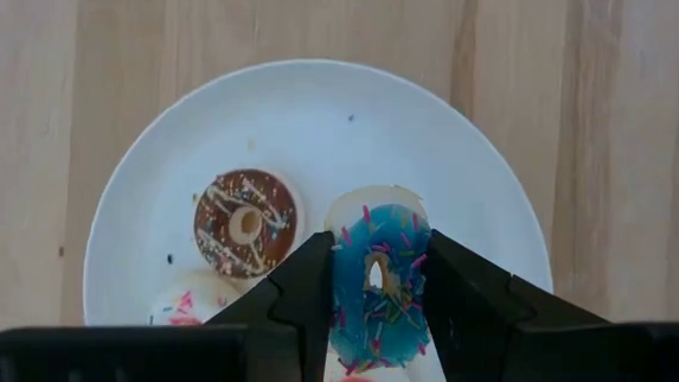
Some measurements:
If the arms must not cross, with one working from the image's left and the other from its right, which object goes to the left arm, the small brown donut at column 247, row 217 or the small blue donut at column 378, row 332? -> The small brown donut
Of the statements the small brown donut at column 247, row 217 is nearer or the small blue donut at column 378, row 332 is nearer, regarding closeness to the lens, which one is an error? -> The small brown donut is nearer
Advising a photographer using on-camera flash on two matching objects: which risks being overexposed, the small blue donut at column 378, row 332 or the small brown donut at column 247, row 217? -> The small blue donut
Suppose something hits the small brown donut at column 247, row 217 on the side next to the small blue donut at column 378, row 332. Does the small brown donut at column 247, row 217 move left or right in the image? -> Left
